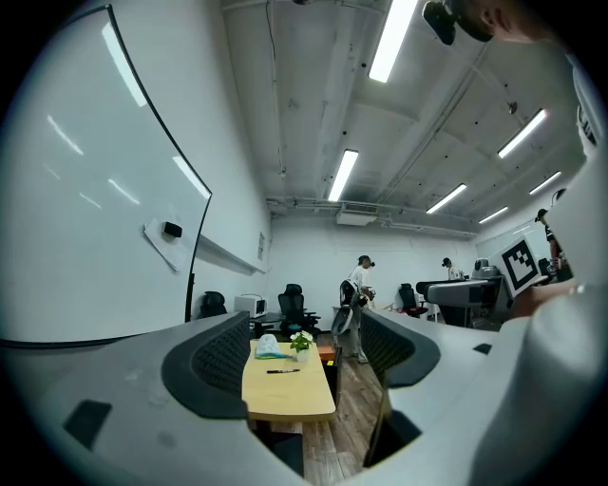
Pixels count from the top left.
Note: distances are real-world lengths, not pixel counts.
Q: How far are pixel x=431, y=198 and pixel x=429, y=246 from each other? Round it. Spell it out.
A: One hundred fifty-four centimetres.
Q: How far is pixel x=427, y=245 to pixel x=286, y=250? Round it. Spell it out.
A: Four hundred forty-six centimetres.
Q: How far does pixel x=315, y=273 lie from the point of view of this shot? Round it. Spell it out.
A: Three hundred forty-seven centimetres.
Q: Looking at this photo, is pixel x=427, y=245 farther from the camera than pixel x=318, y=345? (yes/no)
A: Yes.
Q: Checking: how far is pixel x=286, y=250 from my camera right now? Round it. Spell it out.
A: Three hundred sixty-five centimetres.
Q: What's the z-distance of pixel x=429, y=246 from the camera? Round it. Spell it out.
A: Three hundred ninety centimetres.
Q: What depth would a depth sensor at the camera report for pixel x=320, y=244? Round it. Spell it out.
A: Three hundred seventy-four centimetres.
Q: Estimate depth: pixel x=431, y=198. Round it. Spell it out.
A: Three hundred fifty-six centimetres.
